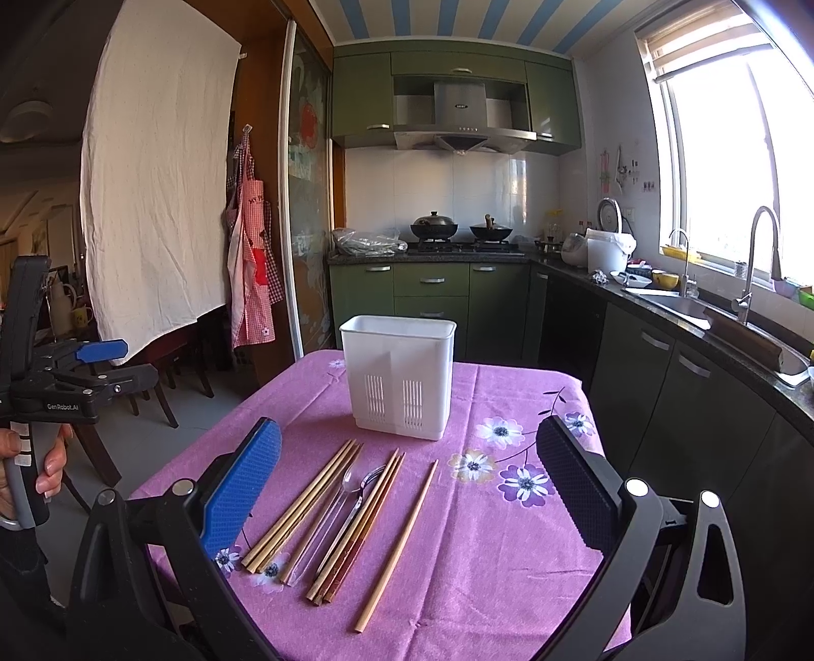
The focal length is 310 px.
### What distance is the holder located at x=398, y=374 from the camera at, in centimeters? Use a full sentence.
The camera is separated from the holder located at x=398, y=374 by 39.4 centimeters.

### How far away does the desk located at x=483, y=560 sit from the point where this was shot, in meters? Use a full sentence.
The estimated depth of the desk located at x=483, y=560 from the camera is 0.239 meters.

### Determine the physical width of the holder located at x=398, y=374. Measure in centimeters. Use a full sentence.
The real width of the holder located at x=398, y=374 is roughly 14.1 centimeters.

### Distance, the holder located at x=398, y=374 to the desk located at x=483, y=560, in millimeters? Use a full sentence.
The holder located at x=398, y=374 and the desk located at x=483, y=560 sit about 243 millimeters from each other.

